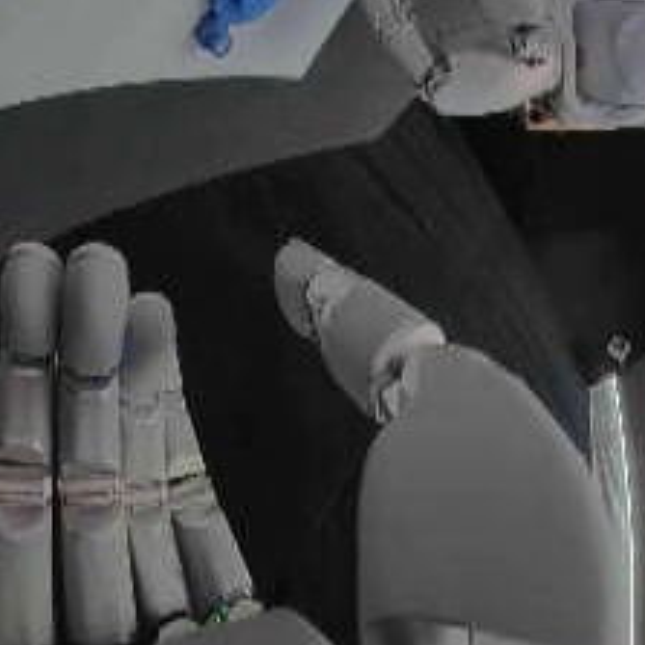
1. Quick one: depth of the surface at [7, 120]?
Along the camera's viewing axis, the surface at [7, 120] is 160 millimeters out.
2. Which of the surface at [209, 148] and the surface at [13, 131] is the camera farther from?
Looking at the surface at [209, 148] and the surface at [13, 131], the one further back is the surface at [209, 148].
3. Tell me the distance from the camera to the surface at [105, 36].
In this image, the depth of the surface at [105, 36] is roughly 175 millimeters.
4. How far away does the surface at [88, 160] sit from the point where this was shot?
The surface at [88, 160] appears at a camera distance of 243 millimeters.
5. Say how far the surface at [105, 36] is from the surface at [13, 131].
The distance separating the surface at [105, 36] and the surface at [13, 131] is roughly 69 millimeters.
6. How far off is the surface at [128, 192] from whoever took this picture?
Along the camera's viewing axis, the surface at [128, 192] is 316 millimeters out.
7. Quick check: how far is the surface at [88, 160] from the surface at [209, 148]?
The estimated distance from the surface at [209, 148] to the surface at [88, 160] is 151 millimeters.
8. Can you tell how far the surface at [122, 73] is from the camera?
By my estimate, the surface at [122, 73] is 207 millimeters from the camera.
